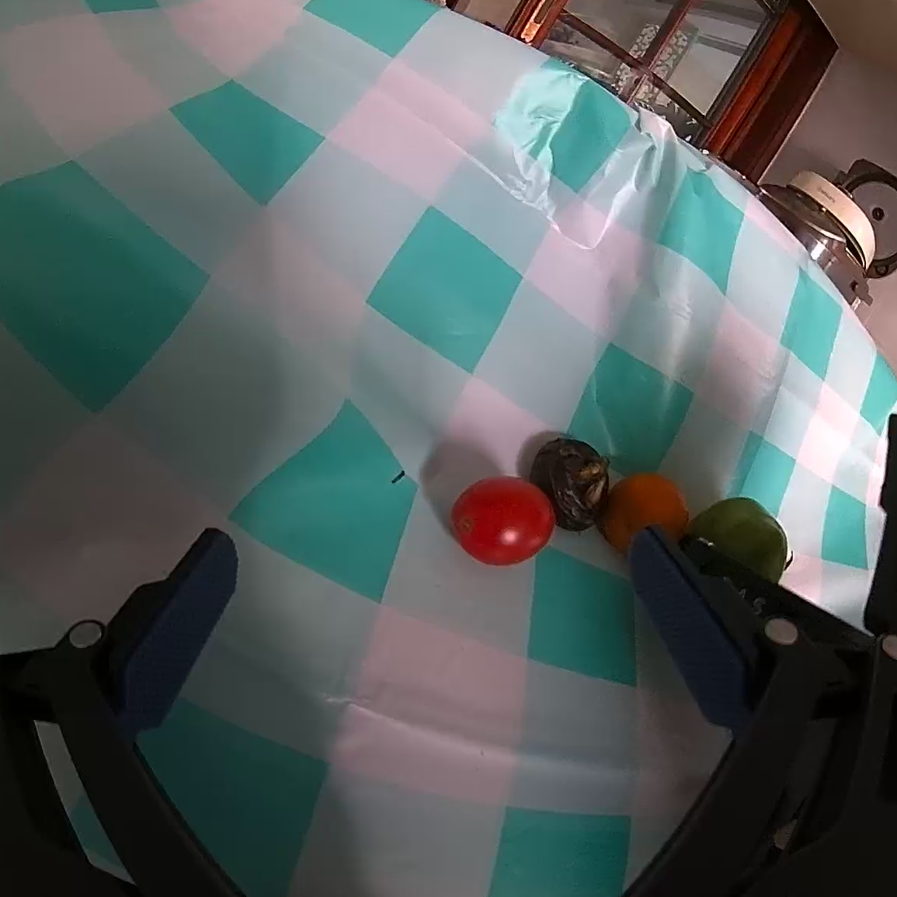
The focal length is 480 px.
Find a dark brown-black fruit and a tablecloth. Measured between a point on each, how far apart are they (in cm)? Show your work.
Dark brown-black fruit: at (569, 482), depth ≈ 19.6 cm
Tablecloth: at (453, 292), depth ≈ 20.9 cm
Gap across the image ≈ 9.6 cm
Depth gap = 20.9 - 19.6 = 1.3 cm
Straight-line distance = sqrt(gap across the image^2 + depth gap^2) = sqrt(9.6^2 + 1.3^2) = 9.7 cm
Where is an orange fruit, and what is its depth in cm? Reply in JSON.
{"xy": [643, 505], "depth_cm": 19.8}
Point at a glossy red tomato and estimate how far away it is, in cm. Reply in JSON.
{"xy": [503, 521], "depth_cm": 16.2}
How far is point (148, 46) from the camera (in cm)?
12.6
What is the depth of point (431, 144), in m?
0.201
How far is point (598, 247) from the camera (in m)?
0.228
